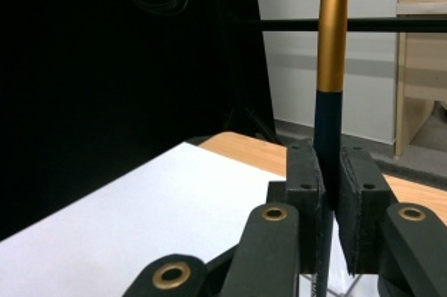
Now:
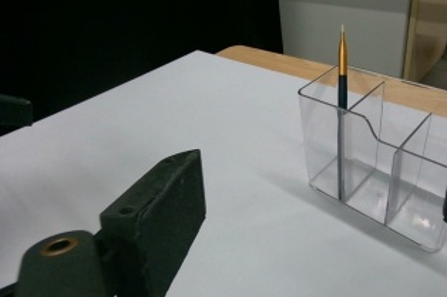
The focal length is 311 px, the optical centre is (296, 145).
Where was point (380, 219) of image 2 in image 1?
out of view
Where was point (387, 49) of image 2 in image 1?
[378, 111]
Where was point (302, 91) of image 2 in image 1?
hidden
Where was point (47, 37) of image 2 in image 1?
[34, 121]
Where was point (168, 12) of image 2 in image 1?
[160, 86]
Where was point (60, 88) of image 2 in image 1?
[44, 170]
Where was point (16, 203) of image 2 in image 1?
out of view
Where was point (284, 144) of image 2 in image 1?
hidden
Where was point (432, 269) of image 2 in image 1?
out of view
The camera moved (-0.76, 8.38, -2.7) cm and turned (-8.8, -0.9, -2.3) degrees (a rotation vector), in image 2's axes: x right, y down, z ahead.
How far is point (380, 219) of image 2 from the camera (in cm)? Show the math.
Same point in image 1: out of view, so can't triangulate
Depth ≈ 25.1 cm
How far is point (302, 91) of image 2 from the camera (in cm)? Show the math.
Same point in image 1: hidden, so can't triangulate
Depth ≈ 24.0 cm
